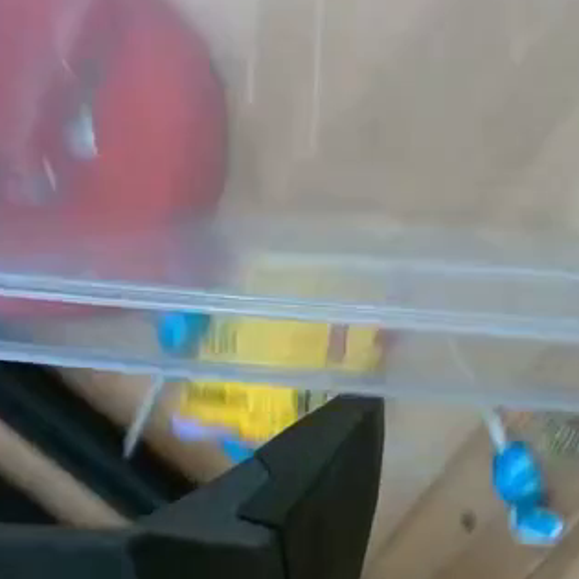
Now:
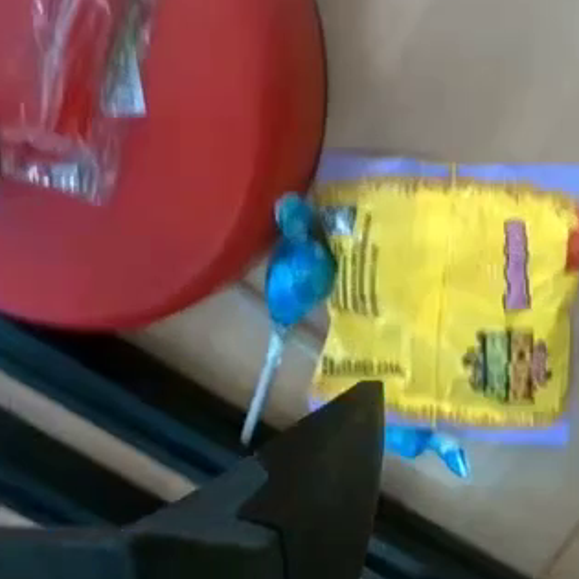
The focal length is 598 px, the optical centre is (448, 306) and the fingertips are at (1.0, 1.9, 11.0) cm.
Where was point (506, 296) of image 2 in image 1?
[328, 353]
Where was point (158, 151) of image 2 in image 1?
[101, 189]
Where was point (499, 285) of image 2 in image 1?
[324, 349]
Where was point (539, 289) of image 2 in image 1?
[354, 354]
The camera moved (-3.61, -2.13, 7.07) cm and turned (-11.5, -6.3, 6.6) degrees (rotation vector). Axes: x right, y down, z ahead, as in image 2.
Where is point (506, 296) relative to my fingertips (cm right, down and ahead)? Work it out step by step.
Same point in image 1: (328, 353)
Lens distortion: small
With the camera's turn undone = (328, 353) rotated by (11.5, 6.3, -6.6) degrees = (394, 242)
Parallax in x = 394 − 506 = -112 px
Pixels from centre = 394 − 448 = -54 px
Depth = (focal length × move right − pixels from centre × move ahead) / parallax = (598 × (-3.61) − (-54) × 7.07) / (-112) = (-2158.78 − (-381.78)) / (-112) = -1777 / (-112) = 15.9 cm
Right of the camera = (x − centre x) × depth / focal length = (506 − 448) × 15.9 / 598 = 1.5 cm
Down from the camera = (y − centre y) × depth / focal length = (296 − 306) × 15.9 / 598 = -0.3 cm
From the fingertips = (right, down, depth) − fingertips = (1.5, -0.3, 15.9) − (1.0, 1.9, 11.0) = (0.5, -2.2, 4.9) cm
If I closed now, would that point be between the fingertips? no
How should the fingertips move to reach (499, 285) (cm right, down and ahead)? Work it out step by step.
Same point in image 1: (324, 349)
Lens distortion: small
With the camera's turn undone = (324, 349) rotated by (11.5, 6.3, -6.6) degrees = (390, 239)
Parallax in x = 390 − 499 = -109 px
Pixels from centre = 390 − 448 = -58 px
Depth = (focal length × move right − pixels from centre × move ahead) / parallax = (598 × (-3.61) − (-58) × 7.07) / (-109) = (-2158.78 − (-410.06)) / (-109) = -1748.72 / (-109) = 16.0 cm
Right of the camera = (x − centre x) × depth / focal length = (499 − 448) × 16.0 / 598 = 1.4 cm
Down from the camera = (y − centre y) × depth / focal length = (285 − 306) × 16.0 / 598 = -0.6 cm
From the fingertips = (right, down, depth) − fingertips = (1.4, -0.6, 16.0) − (1.0, 1.9, 11.0) = (0.4, -2.5, 5.0) cm
If I closed now, would that point be between the fingertips? no
